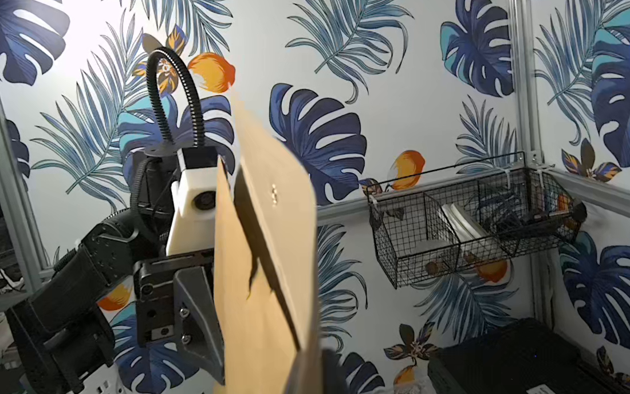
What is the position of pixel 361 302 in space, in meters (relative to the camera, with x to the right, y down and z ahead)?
(0.105, 0.217, 0.895)

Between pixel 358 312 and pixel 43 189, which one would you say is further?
pixel 358 312

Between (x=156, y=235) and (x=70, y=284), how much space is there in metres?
0.191

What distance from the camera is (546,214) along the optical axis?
73.2 cm

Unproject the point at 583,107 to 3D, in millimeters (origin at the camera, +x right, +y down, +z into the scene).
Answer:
(482, -150, 669)

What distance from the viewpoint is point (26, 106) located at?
2.280ft

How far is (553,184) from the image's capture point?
75.4 cm

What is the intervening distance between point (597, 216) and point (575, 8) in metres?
0.356

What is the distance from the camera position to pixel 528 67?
2.540 ft

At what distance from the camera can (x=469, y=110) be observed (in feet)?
2.639

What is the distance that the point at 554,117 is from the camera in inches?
29.35

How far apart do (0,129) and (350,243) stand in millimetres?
694

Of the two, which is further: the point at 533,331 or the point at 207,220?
the point at 533,331

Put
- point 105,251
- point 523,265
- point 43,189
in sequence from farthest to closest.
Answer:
point 523,265 > point 43,189 > point 105,251

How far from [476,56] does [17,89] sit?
34.97 inches

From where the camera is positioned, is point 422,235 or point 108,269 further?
point 422,235

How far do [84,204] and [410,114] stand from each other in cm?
67.0

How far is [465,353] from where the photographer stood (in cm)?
83.3

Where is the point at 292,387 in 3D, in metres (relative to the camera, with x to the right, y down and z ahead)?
(-0.004, 0.033, 0.077)

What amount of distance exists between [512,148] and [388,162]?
0.932 feet

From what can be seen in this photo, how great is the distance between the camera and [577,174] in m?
0.730

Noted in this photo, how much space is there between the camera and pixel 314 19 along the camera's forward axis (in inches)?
28.31

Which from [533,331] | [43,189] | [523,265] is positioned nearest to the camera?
[43,189]
